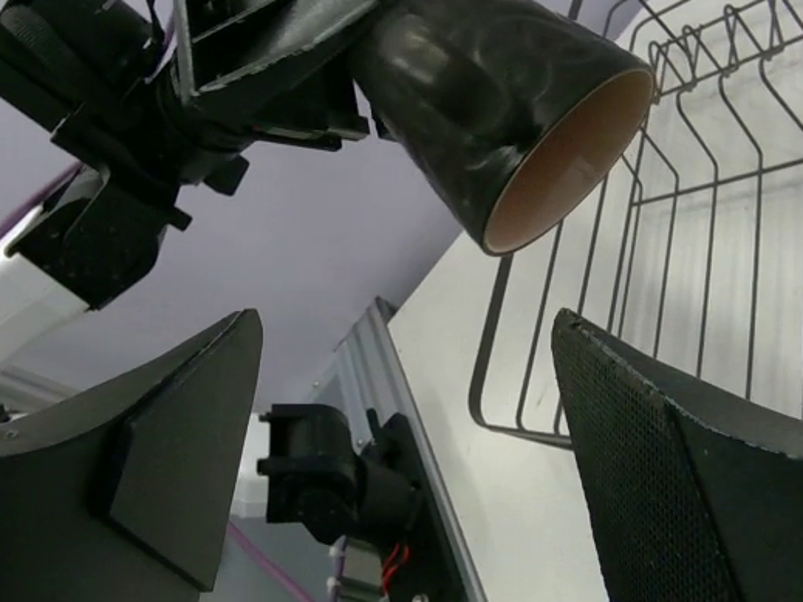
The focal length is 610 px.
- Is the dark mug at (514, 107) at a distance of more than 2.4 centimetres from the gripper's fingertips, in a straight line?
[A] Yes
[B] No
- [A] Yes
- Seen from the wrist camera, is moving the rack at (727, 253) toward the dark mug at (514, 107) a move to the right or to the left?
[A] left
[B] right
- [A] left
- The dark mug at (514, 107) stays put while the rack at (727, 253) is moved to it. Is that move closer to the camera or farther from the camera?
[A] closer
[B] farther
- [A] closer
